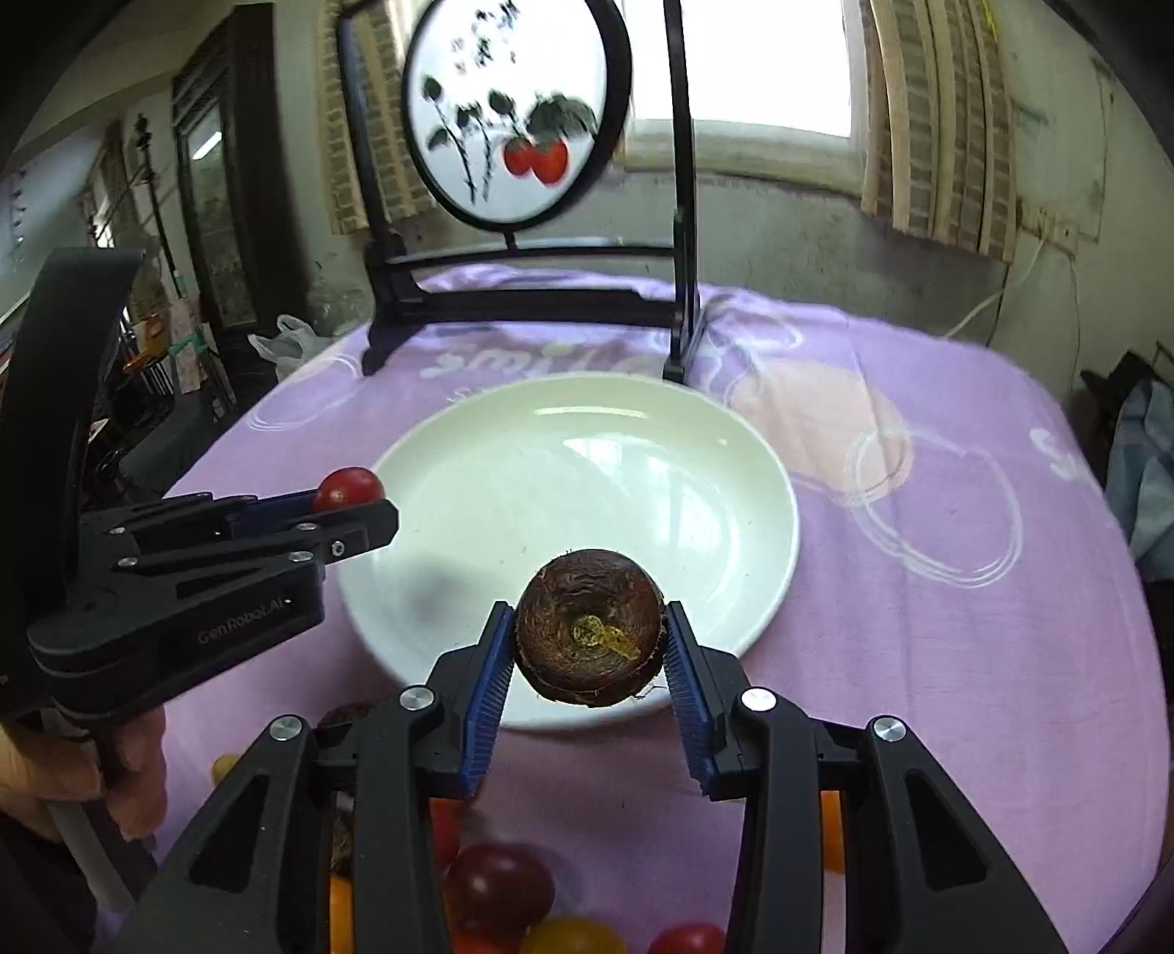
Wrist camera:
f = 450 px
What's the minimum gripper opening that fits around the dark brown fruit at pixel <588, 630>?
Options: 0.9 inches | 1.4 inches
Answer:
1.4 inches
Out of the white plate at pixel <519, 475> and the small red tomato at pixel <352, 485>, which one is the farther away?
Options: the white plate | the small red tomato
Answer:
the white plate
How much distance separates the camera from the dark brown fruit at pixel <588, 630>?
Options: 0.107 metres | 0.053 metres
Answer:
0.107 metres
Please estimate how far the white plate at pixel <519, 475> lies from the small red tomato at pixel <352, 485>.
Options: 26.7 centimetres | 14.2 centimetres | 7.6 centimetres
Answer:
14.2 centimetres
